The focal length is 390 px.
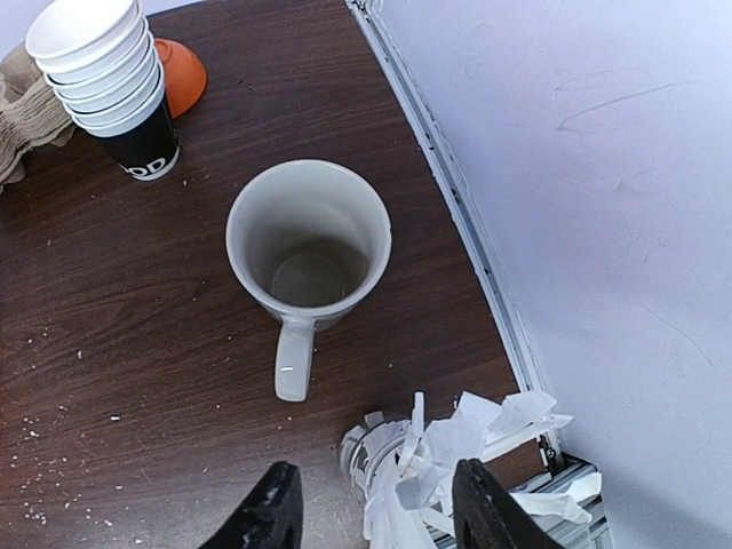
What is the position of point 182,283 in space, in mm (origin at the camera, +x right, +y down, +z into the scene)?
(-171, 10, 323)

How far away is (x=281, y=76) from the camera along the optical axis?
1.335 feet

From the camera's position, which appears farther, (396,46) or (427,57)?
(396,46)

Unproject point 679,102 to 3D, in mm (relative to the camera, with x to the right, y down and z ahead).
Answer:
(193, -106, 173)

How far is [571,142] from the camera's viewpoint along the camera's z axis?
27.8cm

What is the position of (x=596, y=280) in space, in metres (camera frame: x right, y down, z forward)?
(0.191, 0.008, 0.293)

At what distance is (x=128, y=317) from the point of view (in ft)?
0.999

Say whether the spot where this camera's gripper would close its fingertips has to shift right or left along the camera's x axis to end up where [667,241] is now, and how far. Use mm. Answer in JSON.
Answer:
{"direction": "right", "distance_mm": 204}

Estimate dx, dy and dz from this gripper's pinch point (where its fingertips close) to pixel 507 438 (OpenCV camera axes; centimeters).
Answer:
(4.5, 0.2, 2.6)

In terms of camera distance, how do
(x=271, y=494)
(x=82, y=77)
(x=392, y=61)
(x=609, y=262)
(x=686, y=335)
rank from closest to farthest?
1. (x=271, y=494)
2. (x=82, y=77)
3. (x=686, y=335)
4. (x=609, y=262)
5. (x=392, y=61)

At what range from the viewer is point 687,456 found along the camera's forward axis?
213mm

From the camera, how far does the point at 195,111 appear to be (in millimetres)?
375

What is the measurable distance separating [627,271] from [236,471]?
14.05 inches

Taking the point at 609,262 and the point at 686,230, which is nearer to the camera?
the point at 686,230

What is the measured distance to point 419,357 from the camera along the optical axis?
1.116 ft

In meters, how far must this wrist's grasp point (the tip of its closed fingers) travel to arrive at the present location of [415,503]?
0.019

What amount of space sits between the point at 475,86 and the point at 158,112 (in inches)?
12.43

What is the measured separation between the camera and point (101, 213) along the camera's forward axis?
0.326 meters

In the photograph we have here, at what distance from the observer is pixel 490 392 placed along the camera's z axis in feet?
1.117

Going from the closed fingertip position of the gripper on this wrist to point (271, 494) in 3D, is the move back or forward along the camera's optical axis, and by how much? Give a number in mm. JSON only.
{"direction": "back", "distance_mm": 19}

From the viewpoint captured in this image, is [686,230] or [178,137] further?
[178,137]

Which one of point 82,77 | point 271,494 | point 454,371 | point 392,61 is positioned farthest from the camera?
point 392,61

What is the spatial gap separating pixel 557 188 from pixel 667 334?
0.511ft

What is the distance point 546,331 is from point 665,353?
148 mm

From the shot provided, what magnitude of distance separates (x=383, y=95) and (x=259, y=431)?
1.233 ft

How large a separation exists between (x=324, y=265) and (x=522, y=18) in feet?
0.938

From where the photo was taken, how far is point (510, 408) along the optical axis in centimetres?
11.6
